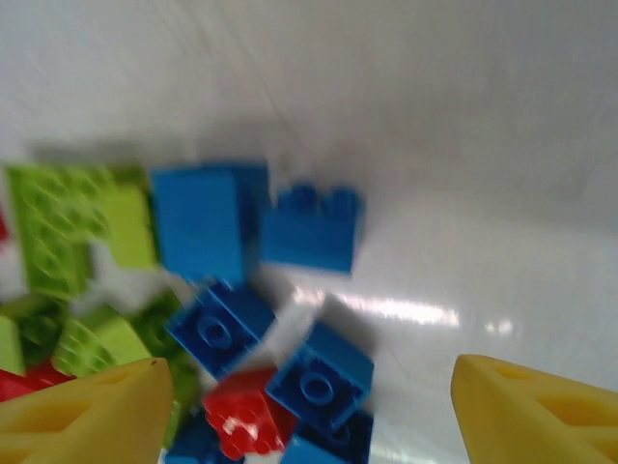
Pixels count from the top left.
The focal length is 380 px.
**Question:** Suppose the blue lego seen at [222, 326] gets towed away from the blue brick seen at [323, 384]. Which side of the blue lego seen at [222, 326] is at the back, right or left?
**Answer:** right

**Question:** A sideways reach starts at the blue brick seen at [323, 384] and ends at the blue lego seen at [222, 326]. Which image direction is that, left or right?
**Answer:** left

